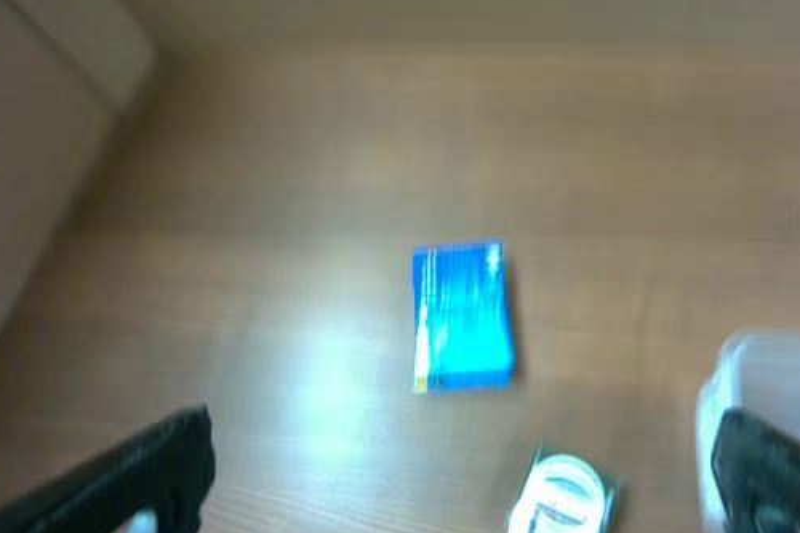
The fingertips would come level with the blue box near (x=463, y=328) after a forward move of 29.1 cm.
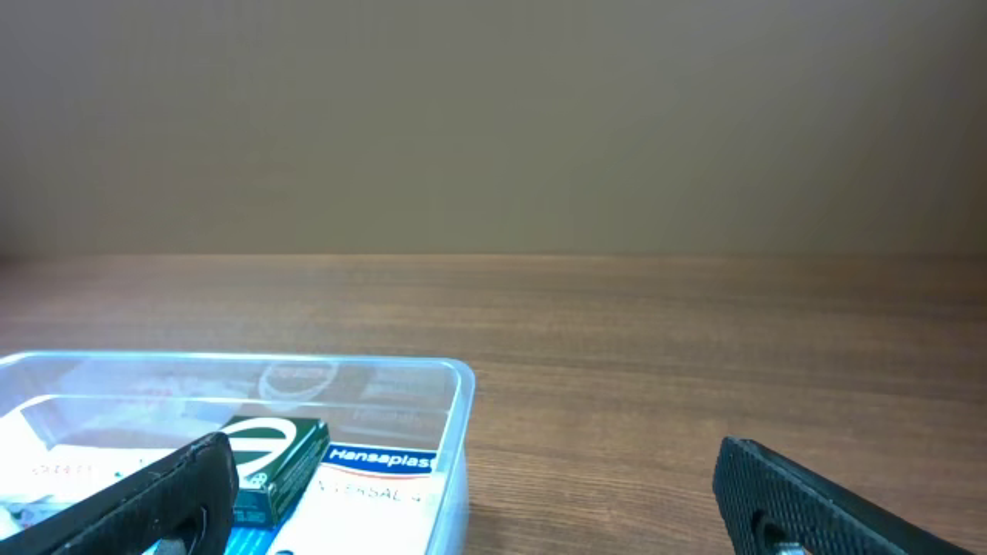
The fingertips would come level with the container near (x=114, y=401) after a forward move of 18.9 cm.
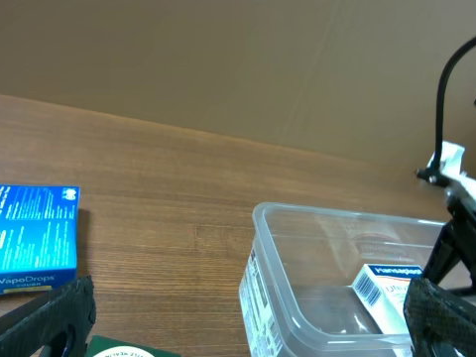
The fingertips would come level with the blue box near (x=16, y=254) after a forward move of 12.5 cm.
